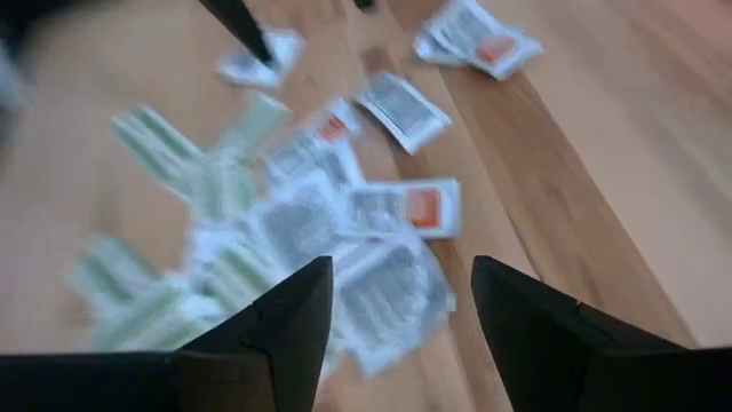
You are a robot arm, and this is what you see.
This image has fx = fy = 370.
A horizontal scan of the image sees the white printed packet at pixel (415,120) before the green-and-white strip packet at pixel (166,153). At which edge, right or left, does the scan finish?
Left
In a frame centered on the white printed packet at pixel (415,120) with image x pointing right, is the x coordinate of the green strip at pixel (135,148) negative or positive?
Negative
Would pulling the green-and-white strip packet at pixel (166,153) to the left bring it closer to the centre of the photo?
No
